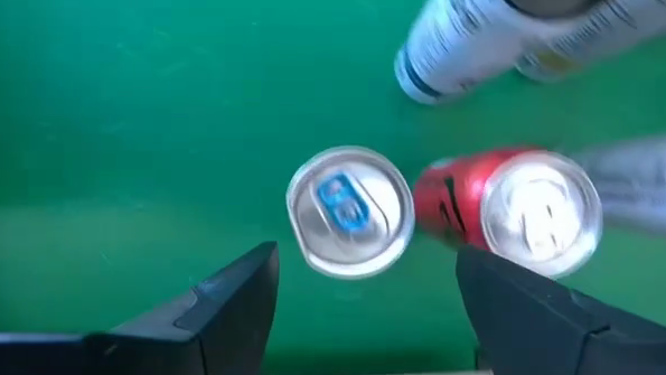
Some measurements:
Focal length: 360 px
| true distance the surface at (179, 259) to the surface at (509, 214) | 9 in |
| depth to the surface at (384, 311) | 11 in |
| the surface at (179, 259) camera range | 11 in |
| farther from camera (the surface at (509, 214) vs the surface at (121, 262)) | the surface at (121, 262) |
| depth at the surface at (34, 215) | 11 in |
